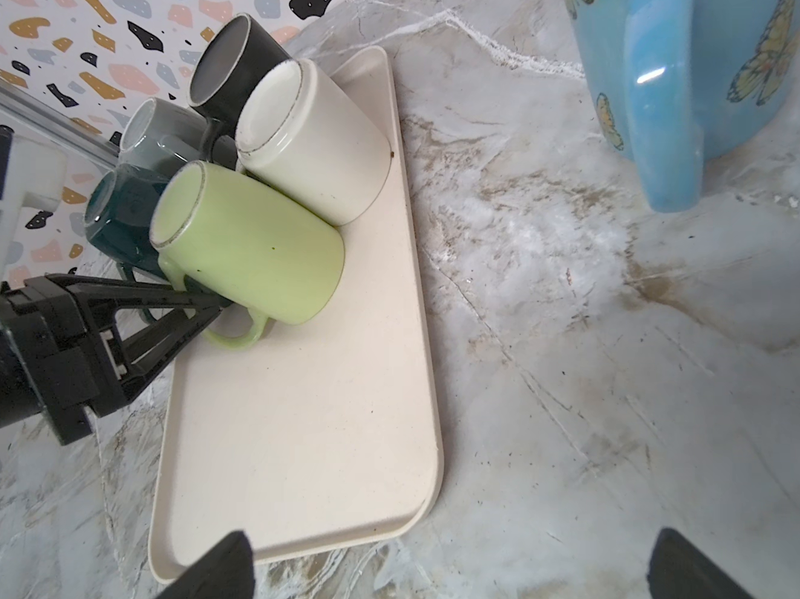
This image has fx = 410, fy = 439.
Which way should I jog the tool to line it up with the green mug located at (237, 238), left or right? left
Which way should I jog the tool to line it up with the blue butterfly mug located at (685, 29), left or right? right
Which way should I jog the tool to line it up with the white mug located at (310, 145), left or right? left
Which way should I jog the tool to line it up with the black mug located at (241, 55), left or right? left
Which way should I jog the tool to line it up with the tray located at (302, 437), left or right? left
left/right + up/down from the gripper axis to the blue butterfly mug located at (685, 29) 6.6 cm to the right; 10.6 cm up
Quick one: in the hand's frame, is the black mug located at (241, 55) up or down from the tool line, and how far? 11.7 cm up
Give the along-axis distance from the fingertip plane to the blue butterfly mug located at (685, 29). 7.9 cm
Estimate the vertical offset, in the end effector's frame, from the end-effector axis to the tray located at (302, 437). 10.6 cm down
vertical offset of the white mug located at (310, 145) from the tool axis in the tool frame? 6.5 cm up
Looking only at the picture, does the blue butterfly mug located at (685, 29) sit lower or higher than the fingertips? higher
